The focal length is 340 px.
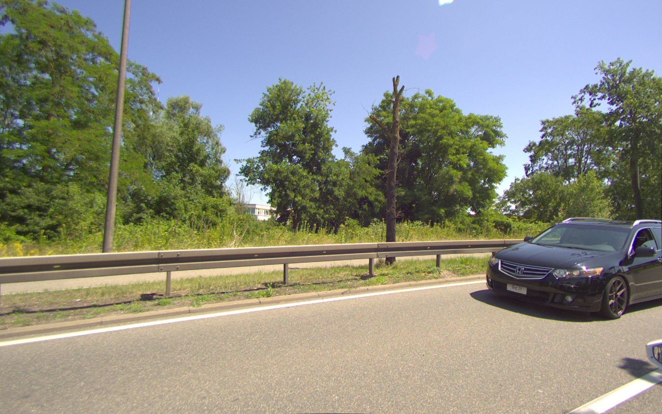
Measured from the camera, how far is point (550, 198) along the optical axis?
96.9ft

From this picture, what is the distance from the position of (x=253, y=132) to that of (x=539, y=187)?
2431 centimetres

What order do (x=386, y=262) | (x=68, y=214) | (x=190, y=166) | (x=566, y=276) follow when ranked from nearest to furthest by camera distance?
(x=566, y=276) → (x=386, y=262) → (x=68, y=214) → (x=190, y=166)

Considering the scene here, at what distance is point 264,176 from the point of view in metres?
18.9

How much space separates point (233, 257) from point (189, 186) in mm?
17055

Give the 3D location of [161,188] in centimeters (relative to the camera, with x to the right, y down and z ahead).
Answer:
(-1015, -120, 2005)

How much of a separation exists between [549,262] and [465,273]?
2.10 meters

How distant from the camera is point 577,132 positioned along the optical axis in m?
40.5

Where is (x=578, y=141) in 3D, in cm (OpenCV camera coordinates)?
(2552, -683, 3540)

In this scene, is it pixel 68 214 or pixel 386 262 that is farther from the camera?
pixel 68 214

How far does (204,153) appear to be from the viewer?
22509mm

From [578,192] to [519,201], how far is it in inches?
272

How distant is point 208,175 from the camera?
22990 millimetres

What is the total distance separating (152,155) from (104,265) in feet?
74.8

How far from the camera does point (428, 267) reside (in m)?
7.65

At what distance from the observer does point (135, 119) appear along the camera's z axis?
68.2 ft

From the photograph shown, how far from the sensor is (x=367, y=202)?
90.6ft

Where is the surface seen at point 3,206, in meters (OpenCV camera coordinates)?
(-13.03, -0.10, 13.39)

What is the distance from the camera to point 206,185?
23.0 m

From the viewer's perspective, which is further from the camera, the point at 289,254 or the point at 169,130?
the point at 169,130

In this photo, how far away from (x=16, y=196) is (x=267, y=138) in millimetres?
12452

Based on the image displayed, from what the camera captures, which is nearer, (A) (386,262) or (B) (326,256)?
(B) (326,256)

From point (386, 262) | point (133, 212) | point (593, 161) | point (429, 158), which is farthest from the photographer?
point (593, 161)
